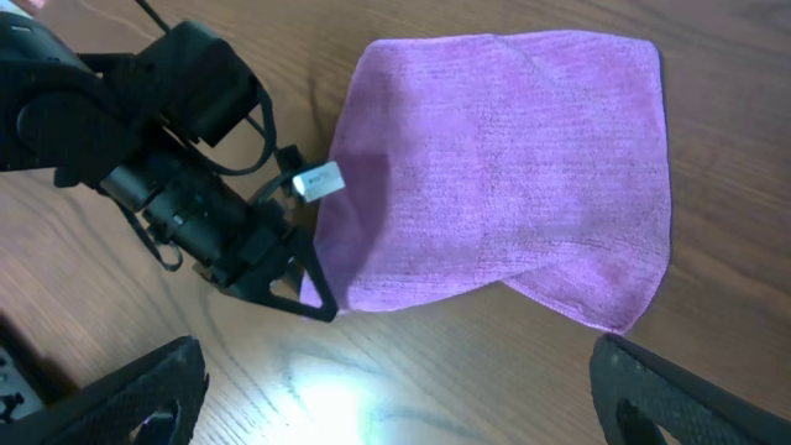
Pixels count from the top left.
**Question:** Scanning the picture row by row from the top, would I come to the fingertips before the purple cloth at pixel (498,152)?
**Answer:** No.

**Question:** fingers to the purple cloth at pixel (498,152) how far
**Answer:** Close to 30.4 centimeters.

